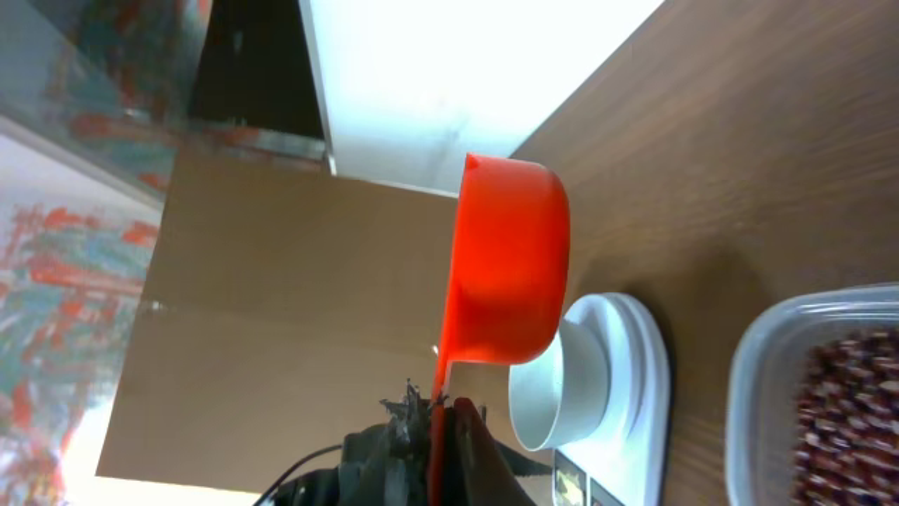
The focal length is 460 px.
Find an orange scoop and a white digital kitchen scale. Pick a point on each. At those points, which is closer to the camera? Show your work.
Orange scoop: pixel (513, 224), depth ≈ 11.0 cm
White digital kitchen scale: pixel (620, 454), depth ≈ 35.7 cm
Compare the depths: 11.0 < 35.7
Closer to the camera: orange scoop
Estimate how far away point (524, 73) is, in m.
0.611
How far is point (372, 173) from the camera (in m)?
1.172
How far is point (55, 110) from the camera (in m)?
1.447
